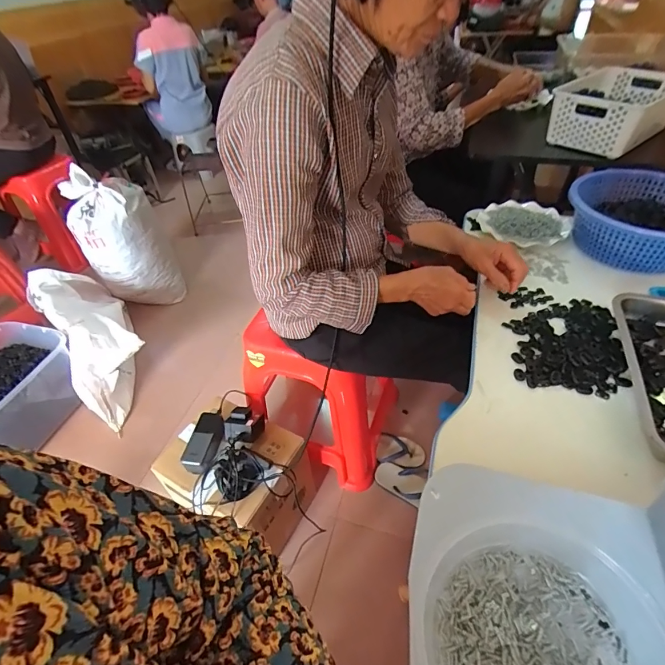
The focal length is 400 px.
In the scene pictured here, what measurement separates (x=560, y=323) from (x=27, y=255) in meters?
2.376

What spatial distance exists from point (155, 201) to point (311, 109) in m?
2.325

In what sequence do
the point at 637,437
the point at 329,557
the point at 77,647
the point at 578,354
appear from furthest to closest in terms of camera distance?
1. the point at 329,557
2. the point at 578,354
3. the point at 637,437
4. the point at 77,647

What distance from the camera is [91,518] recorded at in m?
0.199

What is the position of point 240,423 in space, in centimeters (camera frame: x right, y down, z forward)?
(-20.9, 20.5, 90.3)

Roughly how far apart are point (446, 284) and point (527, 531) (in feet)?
1.319

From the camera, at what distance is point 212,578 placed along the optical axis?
0.876 feet

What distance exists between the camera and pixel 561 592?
34.6cm

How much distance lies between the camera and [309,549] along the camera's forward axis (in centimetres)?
104.4

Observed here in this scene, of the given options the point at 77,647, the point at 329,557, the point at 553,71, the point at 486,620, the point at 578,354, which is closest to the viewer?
the point at 77,647

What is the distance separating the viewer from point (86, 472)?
0.744 feet

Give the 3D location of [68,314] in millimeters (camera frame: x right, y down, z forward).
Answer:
(-885, -60, 1335)

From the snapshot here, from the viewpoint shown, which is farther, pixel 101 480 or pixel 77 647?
pixel 101 480

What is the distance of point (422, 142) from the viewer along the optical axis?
108.5 cm

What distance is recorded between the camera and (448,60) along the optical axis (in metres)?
1.273

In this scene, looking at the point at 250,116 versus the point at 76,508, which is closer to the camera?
the point at 76,508

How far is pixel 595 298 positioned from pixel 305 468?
79.0 cm

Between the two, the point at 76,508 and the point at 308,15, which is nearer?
the point at 76,508

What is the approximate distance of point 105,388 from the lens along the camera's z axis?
1.305 meters

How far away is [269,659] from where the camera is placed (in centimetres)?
27.4

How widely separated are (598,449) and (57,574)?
1.917ft

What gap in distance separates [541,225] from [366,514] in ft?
2.749

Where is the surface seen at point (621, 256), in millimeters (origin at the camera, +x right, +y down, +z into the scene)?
(537, -142, 739)
